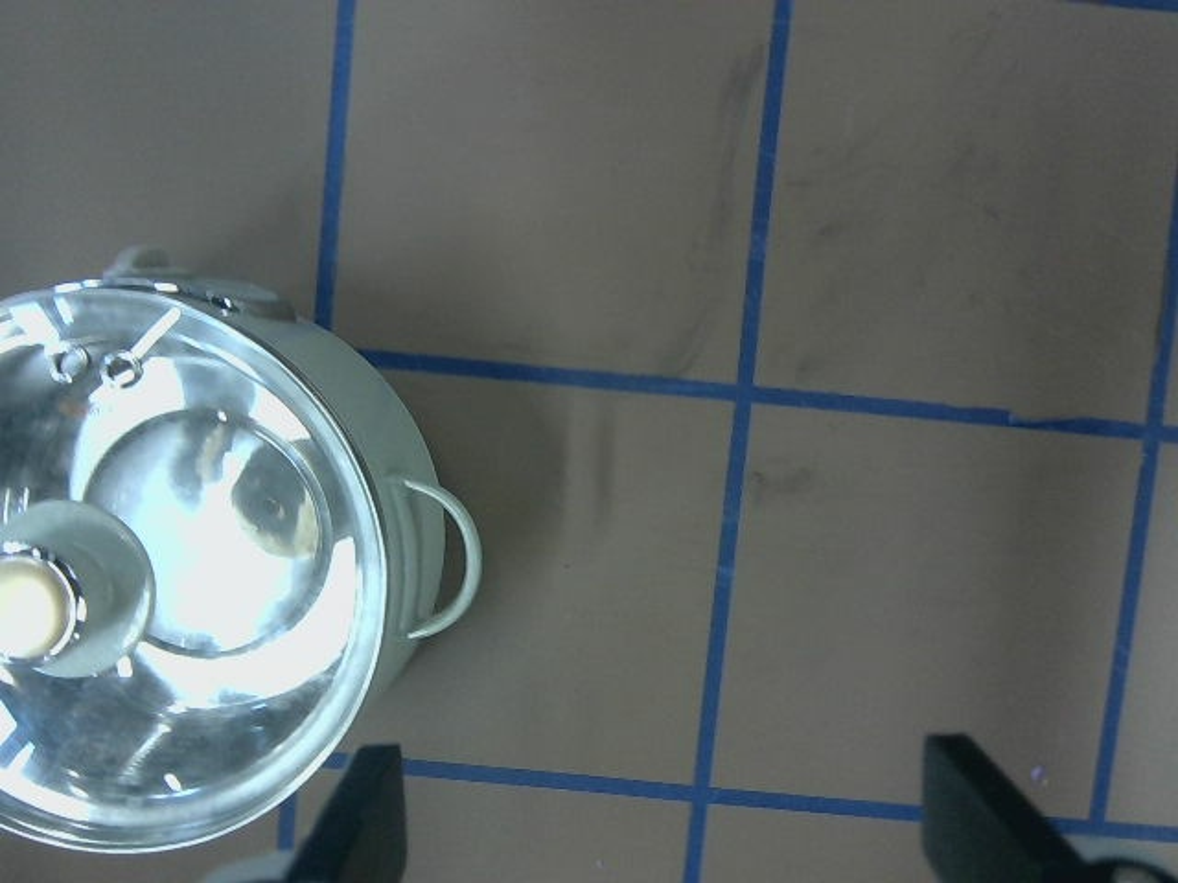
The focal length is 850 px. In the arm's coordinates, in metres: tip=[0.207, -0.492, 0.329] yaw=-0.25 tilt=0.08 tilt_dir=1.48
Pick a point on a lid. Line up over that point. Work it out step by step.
Lid: pixel (190, 519)
Where the gripper would land: (623, 531)
Error right in the image: about -0.219 m
Error up in the image: about 0.018 m
Image right, in the arm's axes = (cos(yaw), sin(yaw)) = (cos(-0.25), sin(-0.25)) = (0.969, -0.247)
Image up, in the arm's axes = (-sin(yaw), cos(yaw)) = (0.247, 0.969)
Move = error right * image right + error up * image up = -0.219 * (0.969, -0.247) + 0.018 * (0.247, 0.969) = (-0.208, 0.072) m
Target = tip + move = (0.207, -0.492) + (-0.208, 0.072) = (-0.001, -0.420) m
Length of the move = sqrt((-0.208)^2 + 0.072^2) = 0.220 m
Lined up before moving (within 0.02 m)? 0.220 >= 0.02, so no
